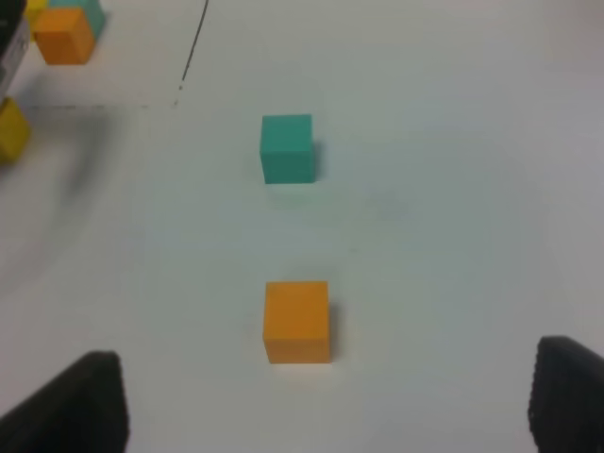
For the template versus the orange cube, closer to the camera is the orange cube.
The orange cube is roughly 4.1 centimetres across.
